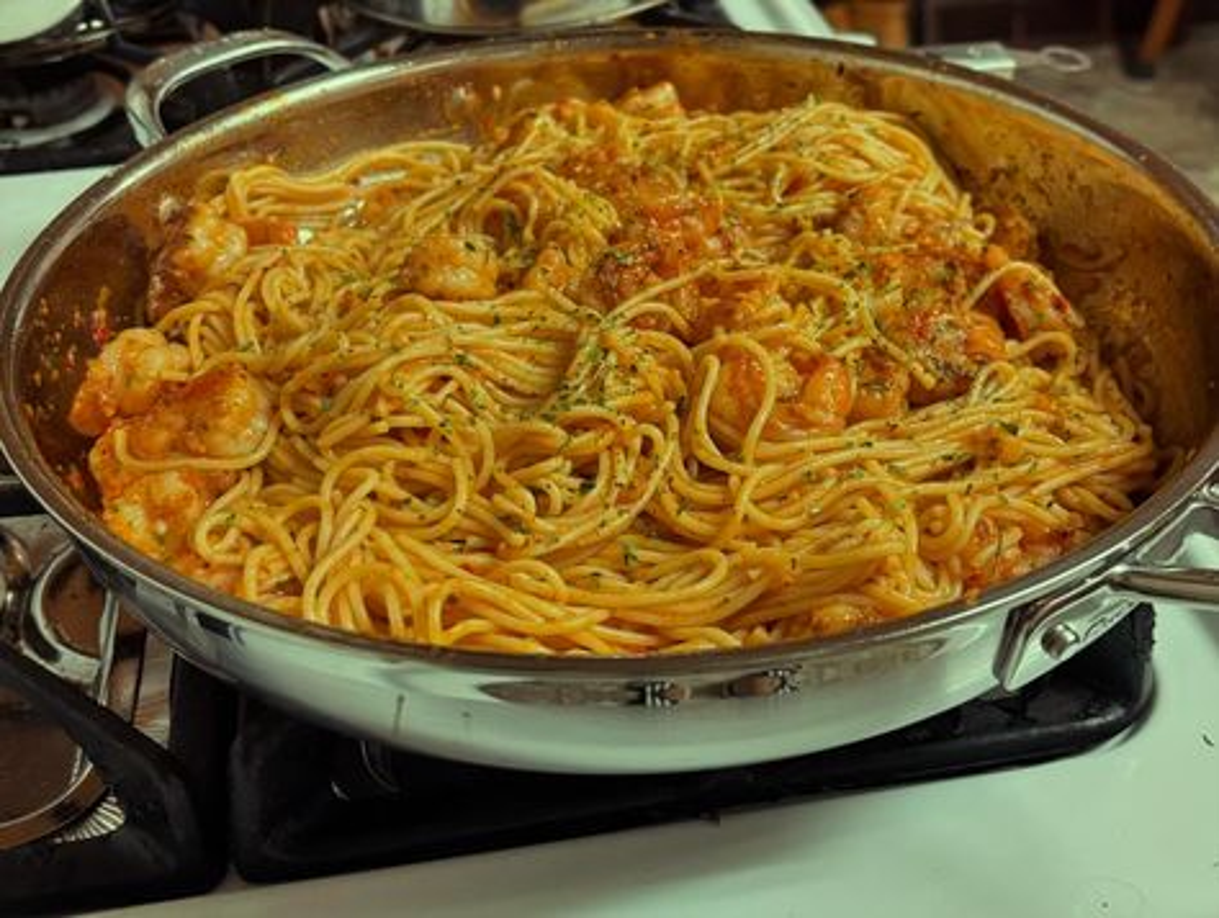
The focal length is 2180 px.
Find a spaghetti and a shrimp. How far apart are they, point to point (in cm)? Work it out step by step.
Spaghetti: pixel (613, 387), depth ≈ 61.6 cm
Shrimp: pixel (178, 435), depth ≈ 62.0 cm
Gap across the image ≈ 12.4 cm
Depth gap = 62.0 − 61.6 = 0.4 cm
Distance = √(gap across the image² + depth gap²) = √(12.4² + 0.4²) = 12.4 cm
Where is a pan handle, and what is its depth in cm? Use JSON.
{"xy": [207, 63], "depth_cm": 70.4}
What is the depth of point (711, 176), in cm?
71.7
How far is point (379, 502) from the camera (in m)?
0.606
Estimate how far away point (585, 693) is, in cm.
49.5
